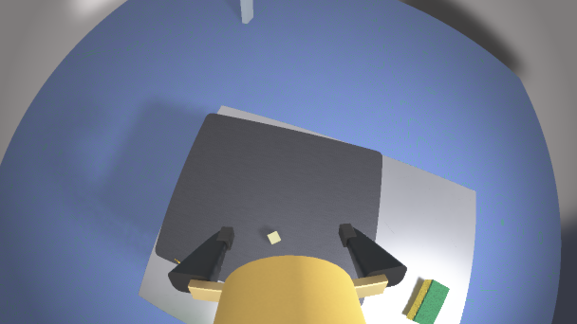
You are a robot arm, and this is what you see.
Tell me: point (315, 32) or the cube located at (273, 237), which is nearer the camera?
The cube located at (273, 237)
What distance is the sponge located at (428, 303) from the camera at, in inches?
12.9 in
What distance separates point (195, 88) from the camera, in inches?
65.2 in
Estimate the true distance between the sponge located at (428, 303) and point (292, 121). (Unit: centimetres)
140.6 cm
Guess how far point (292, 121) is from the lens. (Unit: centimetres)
156.5 cm
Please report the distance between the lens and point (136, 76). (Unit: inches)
67.6 in
